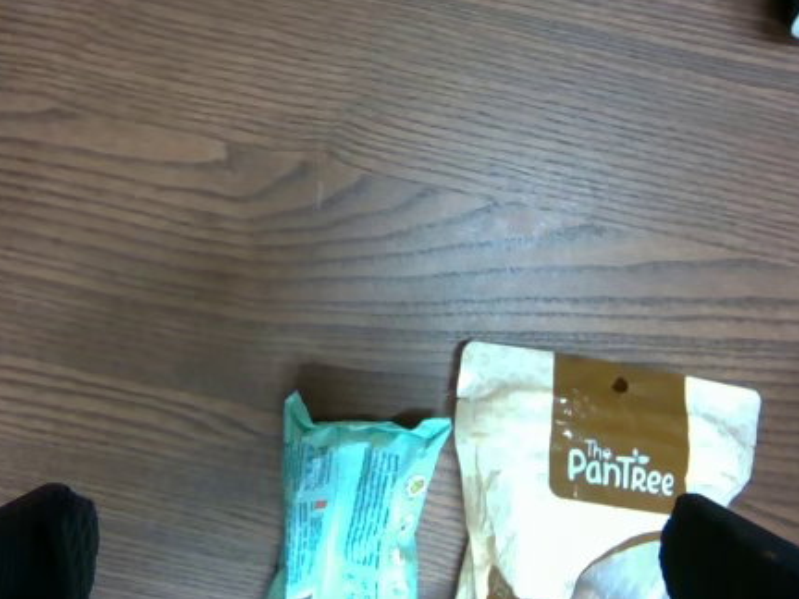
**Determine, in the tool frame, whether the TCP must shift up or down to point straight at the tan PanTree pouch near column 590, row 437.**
down

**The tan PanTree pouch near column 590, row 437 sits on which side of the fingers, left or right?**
right

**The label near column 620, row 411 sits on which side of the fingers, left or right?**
right

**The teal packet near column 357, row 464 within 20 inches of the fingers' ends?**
yes

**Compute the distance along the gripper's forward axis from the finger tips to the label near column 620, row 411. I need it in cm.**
around 16.0 centimeters

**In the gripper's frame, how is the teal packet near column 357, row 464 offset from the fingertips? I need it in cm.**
left: 0.7 centimeters / down: 10.7 centimeters / forward: 13.8 centimeters

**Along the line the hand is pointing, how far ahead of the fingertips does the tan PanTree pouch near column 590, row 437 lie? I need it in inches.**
around 5.9 inches

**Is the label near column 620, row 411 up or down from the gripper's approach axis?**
down

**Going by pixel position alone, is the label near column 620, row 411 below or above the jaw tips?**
above

